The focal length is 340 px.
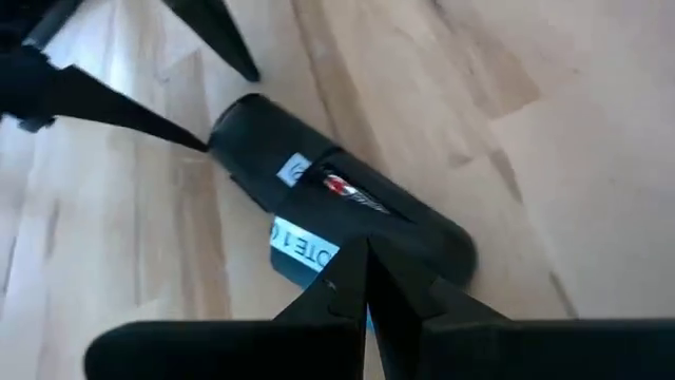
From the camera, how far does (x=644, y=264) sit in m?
0.100

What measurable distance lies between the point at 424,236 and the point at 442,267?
11 mm

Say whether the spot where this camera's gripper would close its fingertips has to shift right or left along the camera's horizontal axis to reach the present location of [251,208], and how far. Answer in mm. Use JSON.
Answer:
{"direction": "left", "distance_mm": 51}

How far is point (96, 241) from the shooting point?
0.682 feet

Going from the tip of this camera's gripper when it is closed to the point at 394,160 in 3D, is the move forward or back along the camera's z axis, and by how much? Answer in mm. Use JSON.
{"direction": "forward", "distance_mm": 35}

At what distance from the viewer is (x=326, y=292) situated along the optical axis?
2.62 inches

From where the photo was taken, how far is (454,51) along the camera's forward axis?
0.150 meters

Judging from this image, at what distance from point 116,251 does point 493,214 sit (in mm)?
199

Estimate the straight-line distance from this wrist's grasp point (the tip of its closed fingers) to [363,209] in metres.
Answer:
0.018

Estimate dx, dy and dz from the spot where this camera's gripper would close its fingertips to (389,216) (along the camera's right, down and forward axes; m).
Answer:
(0.008, -0.009, 0.010)

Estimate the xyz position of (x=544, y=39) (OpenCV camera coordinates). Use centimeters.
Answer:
(8.3, -6.0, 13.5)

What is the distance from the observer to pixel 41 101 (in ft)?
0.410

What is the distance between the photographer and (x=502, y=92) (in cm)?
13.5

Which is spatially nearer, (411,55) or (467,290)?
(467,290)

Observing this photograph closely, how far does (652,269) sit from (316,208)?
10.5cm

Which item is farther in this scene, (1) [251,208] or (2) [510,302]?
(1) [251,208]

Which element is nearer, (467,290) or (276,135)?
(467,290)

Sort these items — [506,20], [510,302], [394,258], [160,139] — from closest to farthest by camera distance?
[394,258] < [510,302] < [506,20] < [160,139]

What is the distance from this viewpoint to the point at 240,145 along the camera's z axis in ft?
0.508

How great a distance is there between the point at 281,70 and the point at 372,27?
0.055 metres

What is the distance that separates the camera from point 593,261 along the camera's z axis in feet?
0.344

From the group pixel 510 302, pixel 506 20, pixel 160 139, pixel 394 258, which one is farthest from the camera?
pixel 160 139

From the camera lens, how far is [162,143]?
21.4 cm

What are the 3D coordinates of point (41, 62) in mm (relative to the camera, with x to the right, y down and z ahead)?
(-108, -47, 125)

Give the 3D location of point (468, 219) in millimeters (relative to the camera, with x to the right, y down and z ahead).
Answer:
(49, 10, 124)

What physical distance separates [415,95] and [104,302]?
195 mm

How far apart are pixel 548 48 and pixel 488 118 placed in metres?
0.036
